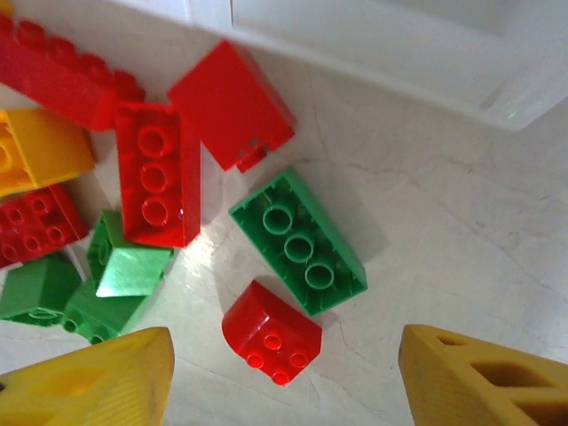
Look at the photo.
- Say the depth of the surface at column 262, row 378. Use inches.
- Close to 8 in.
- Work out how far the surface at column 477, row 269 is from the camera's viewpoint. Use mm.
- I'd estimate 167 mm.
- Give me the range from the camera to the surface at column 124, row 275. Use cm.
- Somewhere near 17 cm.
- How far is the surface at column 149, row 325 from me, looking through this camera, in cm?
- About 21 cm.
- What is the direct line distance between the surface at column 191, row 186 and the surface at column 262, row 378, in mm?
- About 127 mm.
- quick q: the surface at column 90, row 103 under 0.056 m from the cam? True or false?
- false
